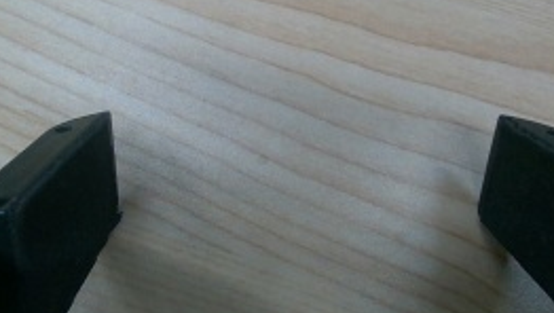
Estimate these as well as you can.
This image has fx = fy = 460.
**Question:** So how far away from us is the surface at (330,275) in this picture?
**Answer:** The surface at (330,275) sits about 10.1 cm away.

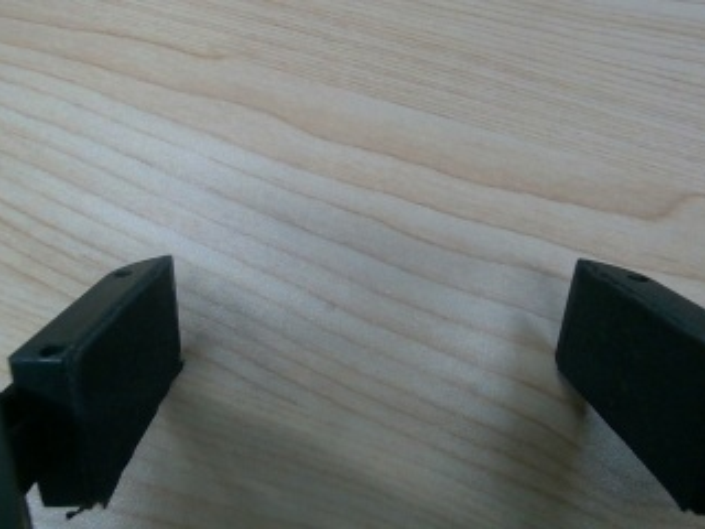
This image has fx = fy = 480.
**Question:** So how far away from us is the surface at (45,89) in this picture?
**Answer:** The surface at (45,89) sits about 13.8 cm away.

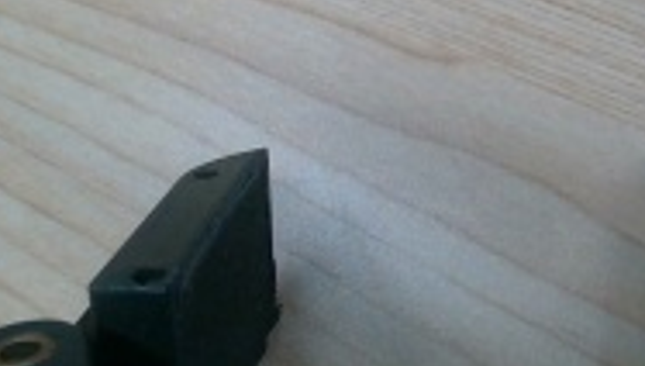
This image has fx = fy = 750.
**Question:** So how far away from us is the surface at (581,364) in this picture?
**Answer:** The surface at (581,364) sits about 10.3 cm away.

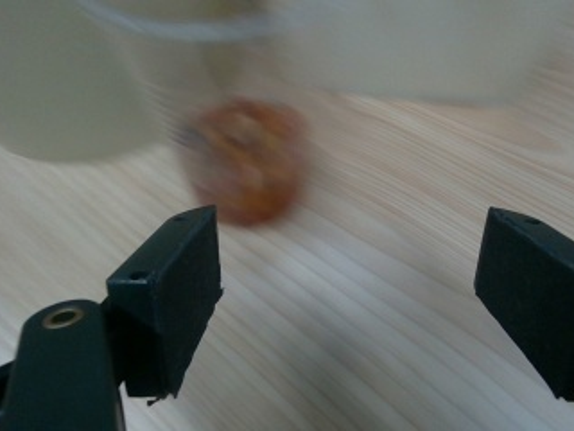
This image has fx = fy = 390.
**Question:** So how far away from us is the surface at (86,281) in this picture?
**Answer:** The surface at (86,281) sits about 15.7 cm away.

